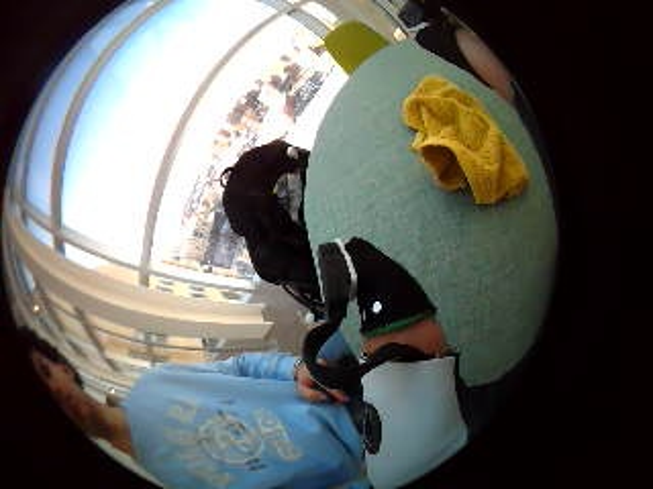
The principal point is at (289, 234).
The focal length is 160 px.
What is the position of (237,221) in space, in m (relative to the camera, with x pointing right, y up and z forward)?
(-0.200, 0.050, 0.592)

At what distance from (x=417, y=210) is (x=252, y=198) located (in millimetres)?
518

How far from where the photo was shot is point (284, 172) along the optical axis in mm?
614

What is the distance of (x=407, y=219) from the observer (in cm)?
17.0

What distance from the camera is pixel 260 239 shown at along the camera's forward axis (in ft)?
1.921

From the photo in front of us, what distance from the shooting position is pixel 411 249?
6.22 inches

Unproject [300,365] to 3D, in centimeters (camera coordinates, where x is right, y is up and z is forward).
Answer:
(2.5, -29.2, 28.3)

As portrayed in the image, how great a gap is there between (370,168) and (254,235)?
1.515ft

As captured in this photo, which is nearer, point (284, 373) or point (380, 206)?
point (380, 206)

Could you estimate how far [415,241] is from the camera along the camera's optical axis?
0.511 feet

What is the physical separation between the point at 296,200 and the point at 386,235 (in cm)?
38.0

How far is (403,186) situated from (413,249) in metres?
0.087

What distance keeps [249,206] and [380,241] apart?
48.1cm

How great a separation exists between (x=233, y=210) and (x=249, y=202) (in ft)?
0.245

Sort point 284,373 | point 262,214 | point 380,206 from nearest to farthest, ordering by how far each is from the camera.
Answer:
point 380,206 < point 284,373 < point 262,214

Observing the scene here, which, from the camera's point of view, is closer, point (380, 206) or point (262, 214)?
point (380, 206)

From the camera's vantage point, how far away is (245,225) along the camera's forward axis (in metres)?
0.587

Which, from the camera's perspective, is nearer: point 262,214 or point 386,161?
point 386,161

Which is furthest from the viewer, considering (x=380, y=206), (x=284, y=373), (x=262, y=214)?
(x=262, y=214)

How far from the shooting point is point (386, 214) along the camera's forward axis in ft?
0.638

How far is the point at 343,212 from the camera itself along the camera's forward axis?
0.841 feet

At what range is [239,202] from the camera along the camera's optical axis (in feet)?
1.908

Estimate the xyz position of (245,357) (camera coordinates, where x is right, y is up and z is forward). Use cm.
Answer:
(-13.4, -38.2, 39.5)
